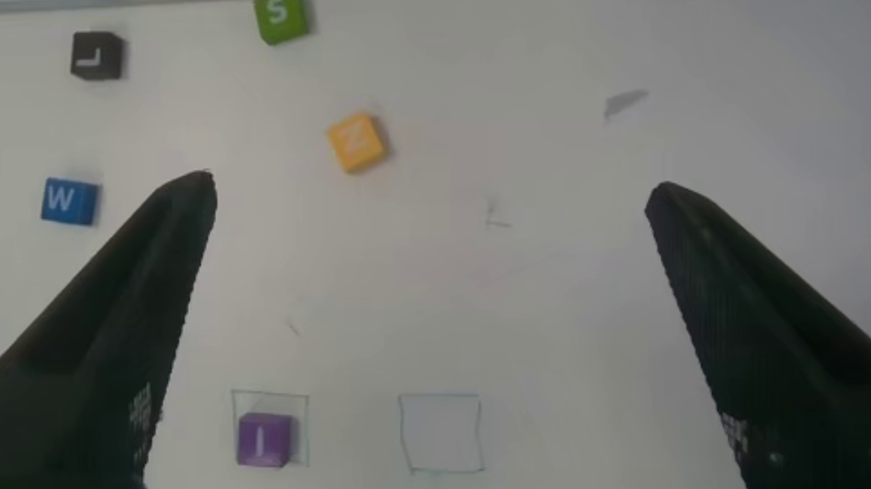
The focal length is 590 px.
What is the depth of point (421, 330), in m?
0.37
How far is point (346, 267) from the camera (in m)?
0.38
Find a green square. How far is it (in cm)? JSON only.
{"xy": [277, 6], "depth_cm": 38.4}
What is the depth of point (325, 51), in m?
0.40
